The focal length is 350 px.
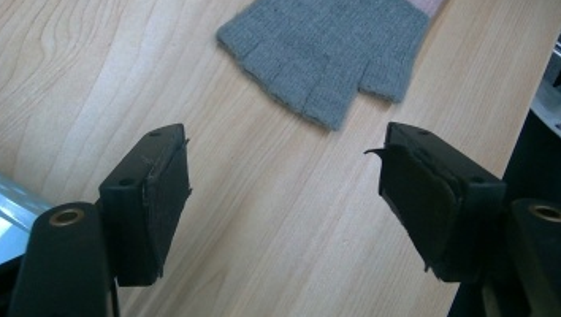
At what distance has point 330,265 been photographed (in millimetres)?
197

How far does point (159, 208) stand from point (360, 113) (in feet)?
0.543

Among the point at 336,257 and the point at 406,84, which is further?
the point at 406,84

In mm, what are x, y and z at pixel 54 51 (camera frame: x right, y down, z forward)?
(-129, -61, 188)

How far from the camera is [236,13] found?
0.712 feet

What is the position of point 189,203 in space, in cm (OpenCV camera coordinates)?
(-5.0, 2.5, 18.7)

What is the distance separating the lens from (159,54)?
200mm

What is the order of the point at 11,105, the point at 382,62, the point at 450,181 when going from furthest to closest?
the point at 382,62 → the point at 11,105 → the point at 450,181

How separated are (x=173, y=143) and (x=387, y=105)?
0.166 metres

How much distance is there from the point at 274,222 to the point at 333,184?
0.138 feet

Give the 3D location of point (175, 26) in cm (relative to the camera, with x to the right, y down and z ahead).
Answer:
(-6.4, -8.1, 20.6)

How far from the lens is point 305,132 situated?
0.687 ft

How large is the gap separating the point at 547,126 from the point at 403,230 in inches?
5.34

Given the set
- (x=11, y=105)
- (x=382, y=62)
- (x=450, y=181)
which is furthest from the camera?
(x=382, y=62)

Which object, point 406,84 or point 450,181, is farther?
point 406,84

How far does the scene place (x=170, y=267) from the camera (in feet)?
0.588

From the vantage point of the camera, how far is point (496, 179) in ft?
0.244

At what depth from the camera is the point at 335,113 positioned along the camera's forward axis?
8.45 inches

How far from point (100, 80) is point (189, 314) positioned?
13.8cm

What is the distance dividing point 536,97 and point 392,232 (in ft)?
0.490

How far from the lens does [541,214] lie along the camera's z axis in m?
0.072

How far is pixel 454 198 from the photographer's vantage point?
75 millimetres

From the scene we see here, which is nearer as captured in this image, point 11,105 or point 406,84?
point 11,105
